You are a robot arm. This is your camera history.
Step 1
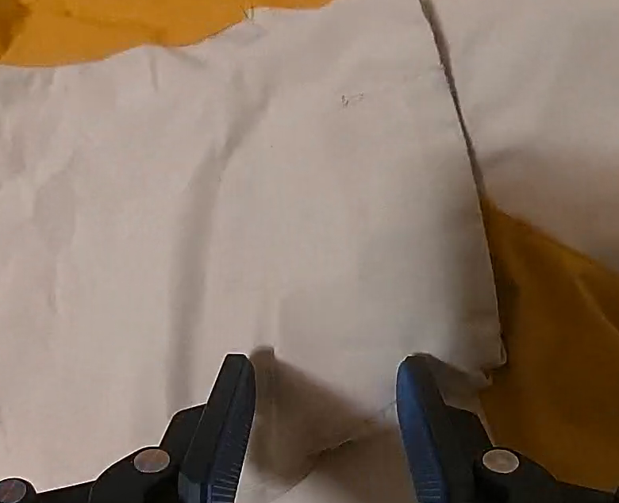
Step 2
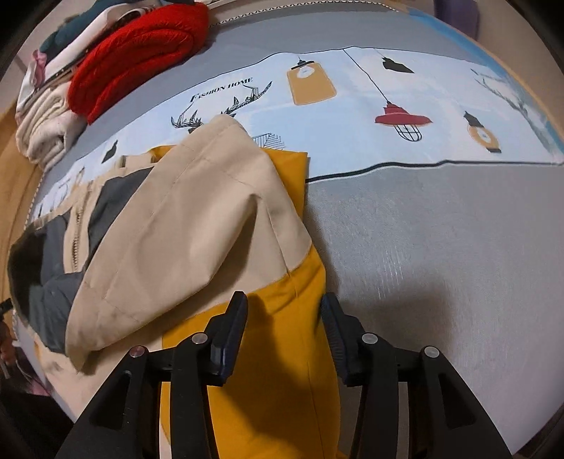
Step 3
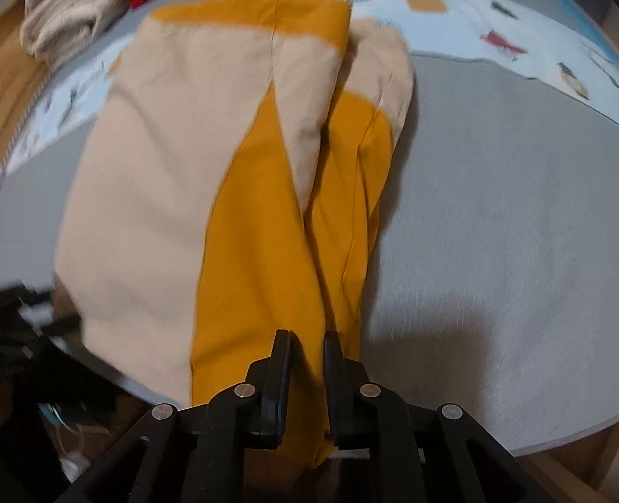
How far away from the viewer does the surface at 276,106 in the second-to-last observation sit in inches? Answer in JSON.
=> {"answer_in": 10}
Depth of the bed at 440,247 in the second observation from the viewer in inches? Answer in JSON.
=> {"answer_in": 6}
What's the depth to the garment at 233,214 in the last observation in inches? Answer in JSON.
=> {"answer_in": 5}
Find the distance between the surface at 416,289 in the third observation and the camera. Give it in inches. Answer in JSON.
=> {"answer_in": 8}
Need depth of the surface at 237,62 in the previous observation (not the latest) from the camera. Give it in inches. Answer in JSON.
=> {"answer_in": 14}
